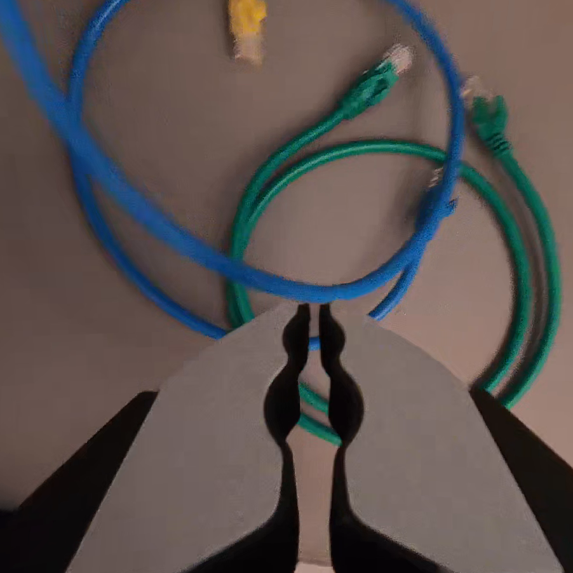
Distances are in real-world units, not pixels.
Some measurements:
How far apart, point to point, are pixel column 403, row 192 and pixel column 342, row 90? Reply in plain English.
In the real scene, pixel column 403, row 192 and pixel column 342, row 90 are separated by 0.056 m, point to point.

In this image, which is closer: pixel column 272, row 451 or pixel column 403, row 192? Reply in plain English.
Comparing pixel column 272, row 451 with pixel column 403, row 192, the nearer to the camera is pixel column 272, row 451.

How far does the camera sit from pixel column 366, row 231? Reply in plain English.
Along the camera's viewing axis, pixel column 366, row 231 is 0.253 m out.

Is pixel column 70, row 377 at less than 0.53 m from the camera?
Yes

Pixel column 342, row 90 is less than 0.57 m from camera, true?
Yes

